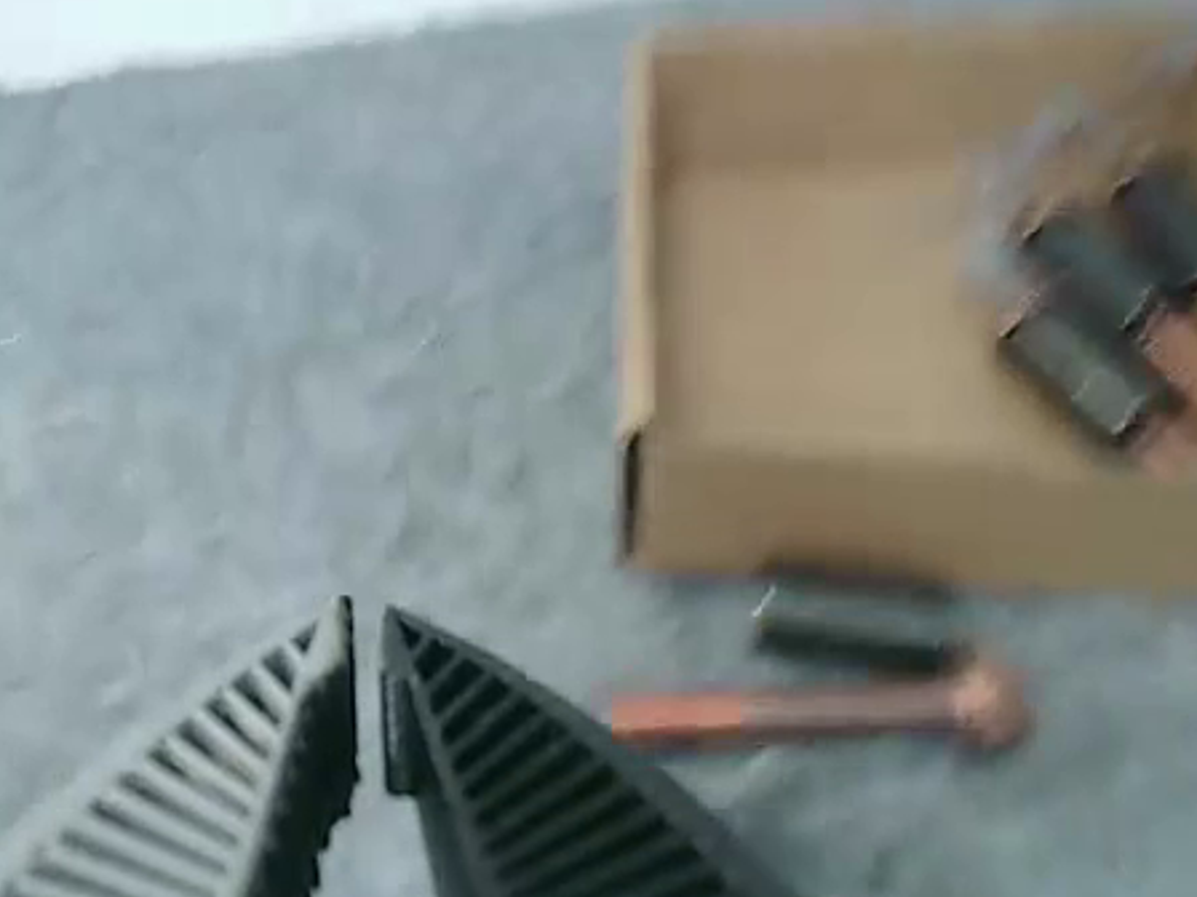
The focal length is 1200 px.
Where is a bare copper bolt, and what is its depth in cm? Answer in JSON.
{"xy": [979, 703], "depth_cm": 20.9}
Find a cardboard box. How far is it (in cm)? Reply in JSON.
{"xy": [818, 404], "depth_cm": 27.4}
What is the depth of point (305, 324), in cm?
28.2
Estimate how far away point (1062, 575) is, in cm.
22.9
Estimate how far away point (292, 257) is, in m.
0.30
